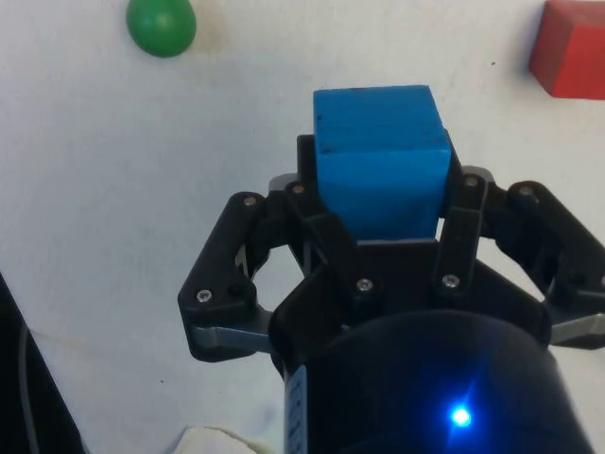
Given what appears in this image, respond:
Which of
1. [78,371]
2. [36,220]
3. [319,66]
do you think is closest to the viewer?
[319,66]

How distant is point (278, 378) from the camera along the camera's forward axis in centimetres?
64.1

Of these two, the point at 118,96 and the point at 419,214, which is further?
the point at 118,96

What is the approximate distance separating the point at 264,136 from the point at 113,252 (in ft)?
0.61

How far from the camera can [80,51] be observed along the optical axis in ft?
1.34

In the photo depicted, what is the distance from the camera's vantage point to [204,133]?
1.471 feet

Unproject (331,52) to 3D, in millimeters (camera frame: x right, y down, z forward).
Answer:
(19, -131, 408)

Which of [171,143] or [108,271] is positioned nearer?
[171,143]

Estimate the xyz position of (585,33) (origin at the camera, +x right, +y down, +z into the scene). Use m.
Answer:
(0.170, -0.123, 0.350)

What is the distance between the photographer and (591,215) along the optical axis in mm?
498

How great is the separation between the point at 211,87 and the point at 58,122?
4.84 inches

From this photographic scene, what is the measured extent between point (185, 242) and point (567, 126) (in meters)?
0.33

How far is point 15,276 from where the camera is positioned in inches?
21.45

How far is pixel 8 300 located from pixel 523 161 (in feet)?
1.61

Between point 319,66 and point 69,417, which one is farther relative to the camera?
point 69,417

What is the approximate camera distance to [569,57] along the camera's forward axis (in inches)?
14.17

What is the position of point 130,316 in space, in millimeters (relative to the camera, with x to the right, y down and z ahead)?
(-174, 79, 579)

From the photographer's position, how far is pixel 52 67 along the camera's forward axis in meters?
0.41

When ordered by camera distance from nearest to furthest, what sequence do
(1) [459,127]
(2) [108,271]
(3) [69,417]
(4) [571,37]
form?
(4) [571,37]
(1) [459,127]
(2) [108,271]
(3) [69,417]

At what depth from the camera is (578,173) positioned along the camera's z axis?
1.550 feet

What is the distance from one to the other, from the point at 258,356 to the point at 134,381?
14.6 centimetres

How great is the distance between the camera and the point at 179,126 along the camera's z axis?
44.4 cm

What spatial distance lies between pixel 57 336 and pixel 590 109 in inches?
21.06
